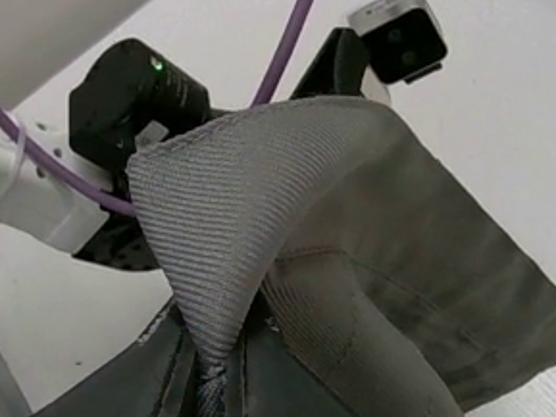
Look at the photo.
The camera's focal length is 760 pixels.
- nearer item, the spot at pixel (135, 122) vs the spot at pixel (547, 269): The spot at pixel (135, 122)
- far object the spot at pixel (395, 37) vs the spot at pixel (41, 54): The spot at pixel (41, 54)
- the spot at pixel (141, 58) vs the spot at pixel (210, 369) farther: The spot at pixel (141, 58)
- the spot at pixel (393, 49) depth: 42.4 cm
